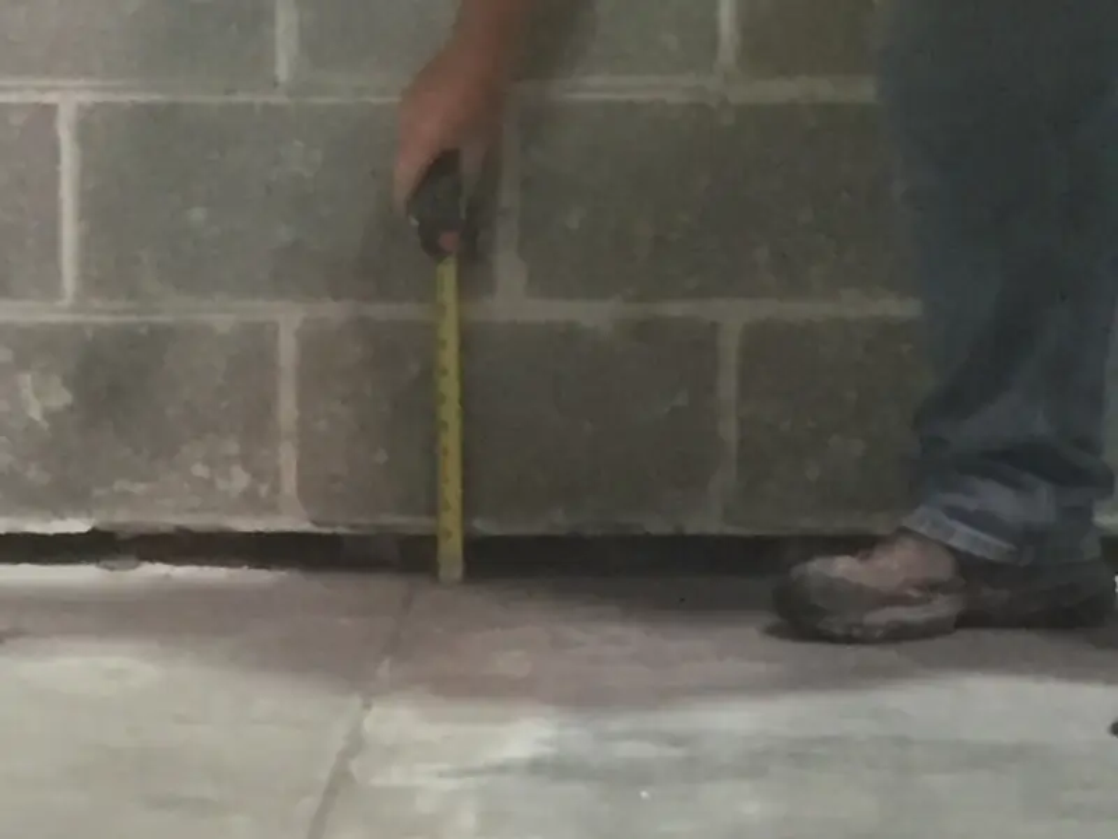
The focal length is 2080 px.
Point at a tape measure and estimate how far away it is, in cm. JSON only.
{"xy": [446, 249], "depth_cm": 192.8}
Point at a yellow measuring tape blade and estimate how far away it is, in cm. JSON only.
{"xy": [449, 422], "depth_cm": 196.3}
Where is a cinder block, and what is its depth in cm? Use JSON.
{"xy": [517, 421], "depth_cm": 198.8}
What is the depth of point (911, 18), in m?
1.69
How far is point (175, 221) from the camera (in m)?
1.97
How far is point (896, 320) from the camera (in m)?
1.96
